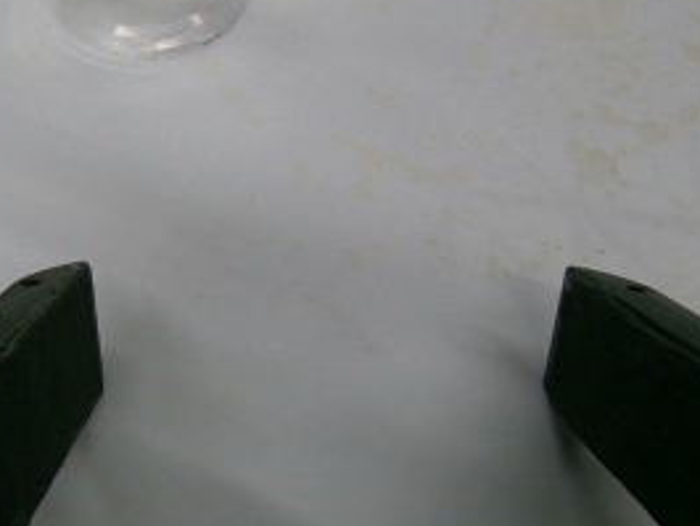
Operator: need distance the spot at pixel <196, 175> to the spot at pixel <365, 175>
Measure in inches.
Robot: Straight line: 1.4 inches.
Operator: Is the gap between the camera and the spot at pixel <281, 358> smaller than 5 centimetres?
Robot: No
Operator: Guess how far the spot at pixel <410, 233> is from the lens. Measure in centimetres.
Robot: It's 11.8 centimetres away.
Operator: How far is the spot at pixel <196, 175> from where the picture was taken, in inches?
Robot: It's about 4.6 inches away.
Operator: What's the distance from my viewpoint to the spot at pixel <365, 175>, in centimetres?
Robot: Close to 12.3 centimetres.
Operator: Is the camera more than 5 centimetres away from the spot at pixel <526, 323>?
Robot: Yes
